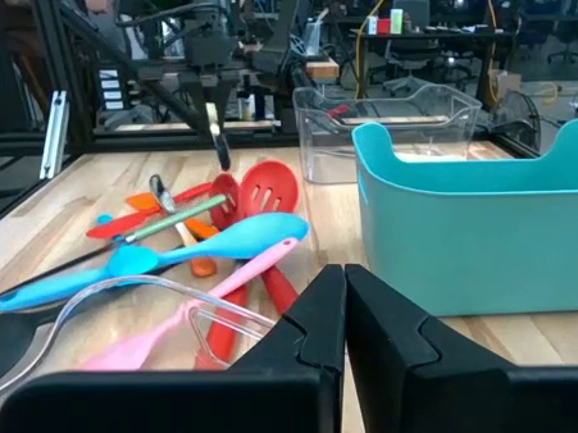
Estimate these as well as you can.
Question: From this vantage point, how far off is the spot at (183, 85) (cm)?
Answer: 56.0

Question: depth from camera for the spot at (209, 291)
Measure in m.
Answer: 0.377

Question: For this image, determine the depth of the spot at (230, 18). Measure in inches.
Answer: 22.0

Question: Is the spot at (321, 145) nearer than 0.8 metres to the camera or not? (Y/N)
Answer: Y

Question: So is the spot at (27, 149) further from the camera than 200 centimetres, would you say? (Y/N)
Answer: N

